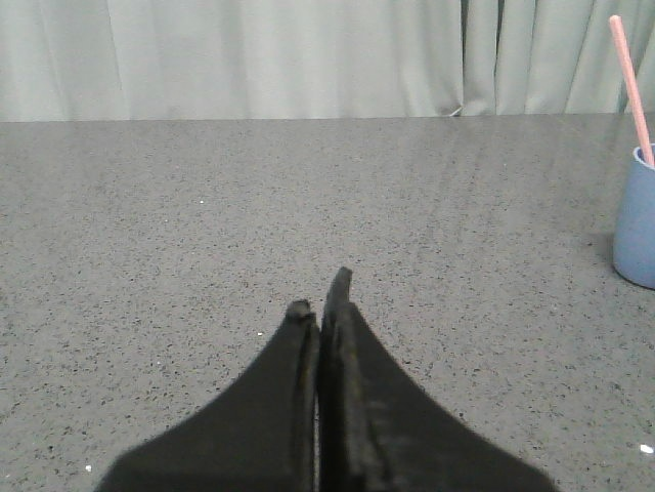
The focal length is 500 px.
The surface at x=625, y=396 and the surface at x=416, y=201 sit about twenty-nine centimetres from each other.
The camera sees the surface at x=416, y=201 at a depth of fifty-six centimetres.
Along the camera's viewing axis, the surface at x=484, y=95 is eighty-one centimetres out.
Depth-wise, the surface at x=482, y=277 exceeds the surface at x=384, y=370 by thirty-five centimetres.
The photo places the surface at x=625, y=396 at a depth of thirty-three centimetres.
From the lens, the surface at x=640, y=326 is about thirty-nine centimetres away.
